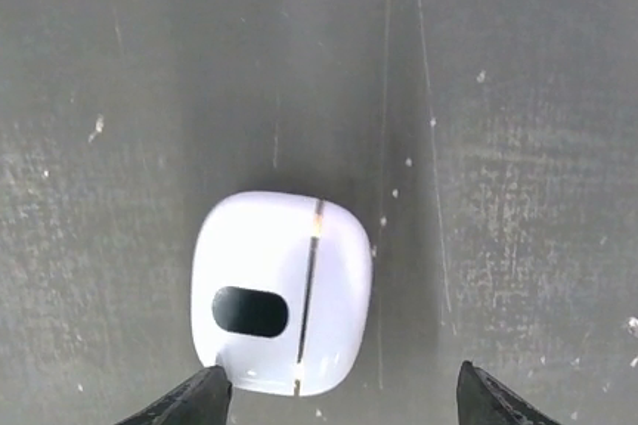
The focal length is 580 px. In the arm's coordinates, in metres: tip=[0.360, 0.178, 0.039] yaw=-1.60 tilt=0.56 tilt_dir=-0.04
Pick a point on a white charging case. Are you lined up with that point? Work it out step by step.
White charging case: pixel (281, 292)
Spot straight below the gripper: (342, 377)
Offset right in the image: about -0.015 m
Offset up in the image: about 0.024 m
Image right, in the arm's axes = (cos(yaw), sin(yaw)) = (cos(-1.60), sin(-1.60)) = (-0.029, -1.000)
Image up, in the arm's axes = (-sin(yaw), cos(yaw)) = (1.000, -0.029)
Move = offset right * image right + offset up * image up = -0.015 * (-0.029, -1.000) + 0.024 * (1.000, -0.029) = (0.024, 0.014) m
Target = tip + move = (0.360, 0.178) + (0.024, 0.014) = (0.384, 0.192) m
Distance to move = sqrt(0.024^2 + 0.014^2) = 0.028 m
Lined up (within 0.02 m)? 0.028 >= 0.02, so no
